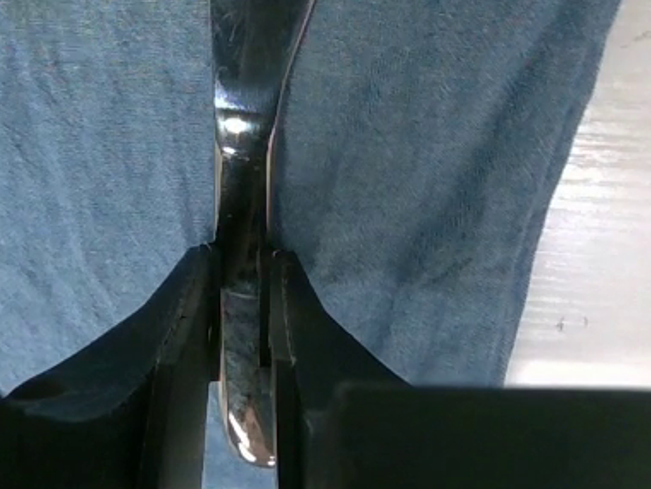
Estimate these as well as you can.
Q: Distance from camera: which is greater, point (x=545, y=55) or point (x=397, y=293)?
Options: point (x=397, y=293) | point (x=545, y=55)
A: point (x=397, y=293)
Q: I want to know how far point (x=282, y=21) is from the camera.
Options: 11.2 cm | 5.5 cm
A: 11.2 cm
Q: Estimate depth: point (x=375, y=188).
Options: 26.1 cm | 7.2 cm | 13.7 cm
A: 13.7 cm
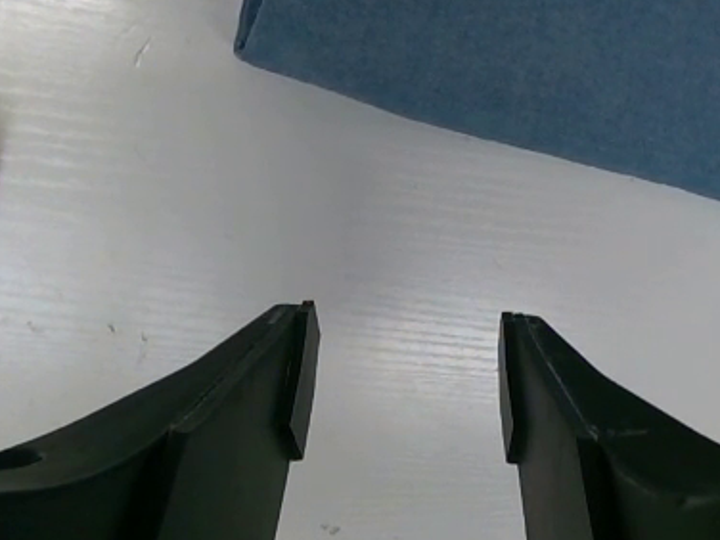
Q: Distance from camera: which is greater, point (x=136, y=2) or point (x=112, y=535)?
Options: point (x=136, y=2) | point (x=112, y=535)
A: point (x=136, y=2)
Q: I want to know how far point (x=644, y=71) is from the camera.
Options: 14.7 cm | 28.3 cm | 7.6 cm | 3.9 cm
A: 28.3 cm
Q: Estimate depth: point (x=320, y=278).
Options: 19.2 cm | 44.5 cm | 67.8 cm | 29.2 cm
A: 29.2 cm
